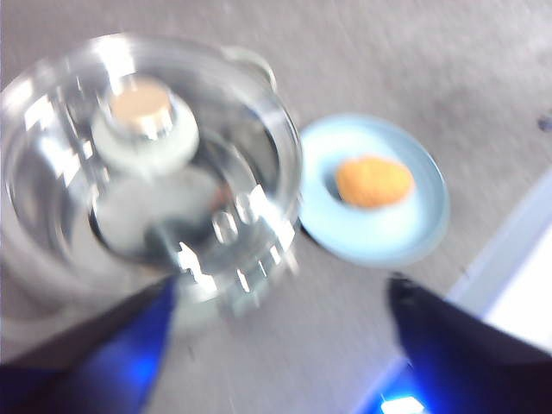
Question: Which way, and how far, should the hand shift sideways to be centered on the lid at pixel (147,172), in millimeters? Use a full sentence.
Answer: The sideways correction needed to align the end effector with the lid at pixel (147,172) is 97 mm left.

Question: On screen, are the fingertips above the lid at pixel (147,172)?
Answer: No.

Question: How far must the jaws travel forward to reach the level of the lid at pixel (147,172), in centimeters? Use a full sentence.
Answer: The along-axis distance from the fingertips to the lid at pixel (147,172) works out to 15.8 cm.

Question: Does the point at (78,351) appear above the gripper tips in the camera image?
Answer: No.

